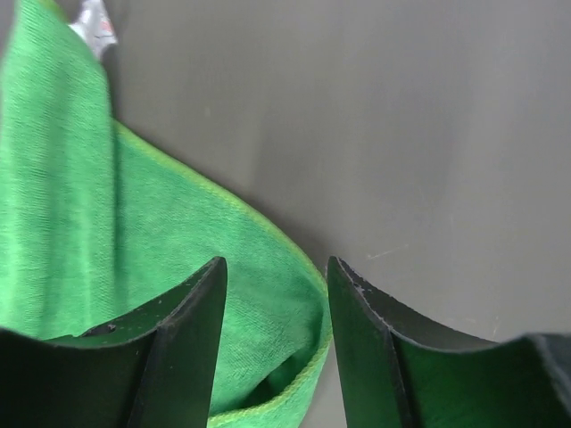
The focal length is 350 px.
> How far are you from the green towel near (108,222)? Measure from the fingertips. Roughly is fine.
approximately 4 in
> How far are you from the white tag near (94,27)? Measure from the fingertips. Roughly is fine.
approximately 6 in
